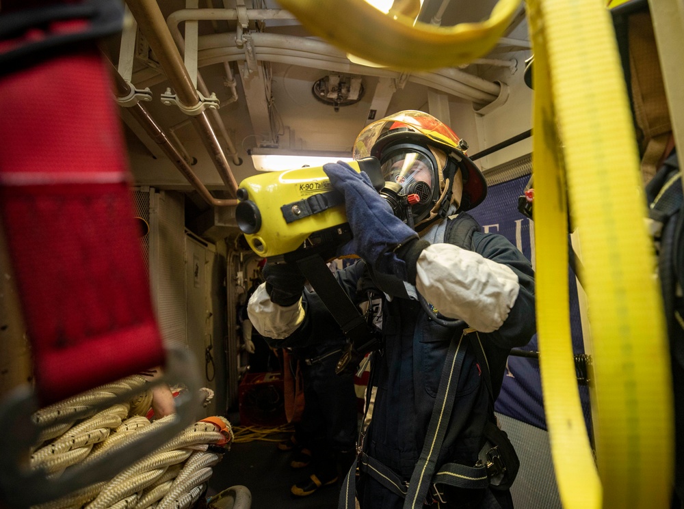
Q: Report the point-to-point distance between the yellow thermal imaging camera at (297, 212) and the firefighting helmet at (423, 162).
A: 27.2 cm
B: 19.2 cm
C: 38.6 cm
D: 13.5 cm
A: C
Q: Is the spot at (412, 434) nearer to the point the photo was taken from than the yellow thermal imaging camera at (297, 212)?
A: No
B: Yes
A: A
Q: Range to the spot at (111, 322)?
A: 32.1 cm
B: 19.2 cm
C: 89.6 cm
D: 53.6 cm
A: A
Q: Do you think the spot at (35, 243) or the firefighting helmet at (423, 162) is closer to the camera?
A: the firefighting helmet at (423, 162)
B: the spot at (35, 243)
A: B
